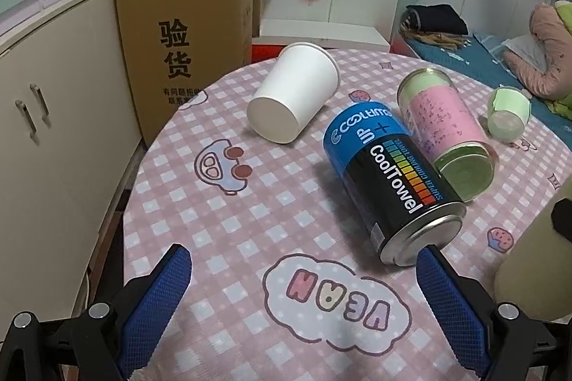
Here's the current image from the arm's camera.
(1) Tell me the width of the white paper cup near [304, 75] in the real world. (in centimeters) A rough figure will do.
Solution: Just about 6 centimeters.
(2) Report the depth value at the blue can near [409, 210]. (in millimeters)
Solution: The blue can near [409, 210] sits about 162 millimeters away.
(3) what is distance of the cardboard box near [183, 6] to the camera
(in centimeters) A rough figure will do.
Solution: Depth: 82 centimeters.
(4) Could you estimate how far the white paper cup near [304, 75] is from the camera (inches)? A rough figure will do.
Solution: It's about 11 inches away.
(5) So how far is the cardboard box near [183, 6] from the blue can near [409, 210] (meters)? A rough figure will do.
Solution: 0.95 meters
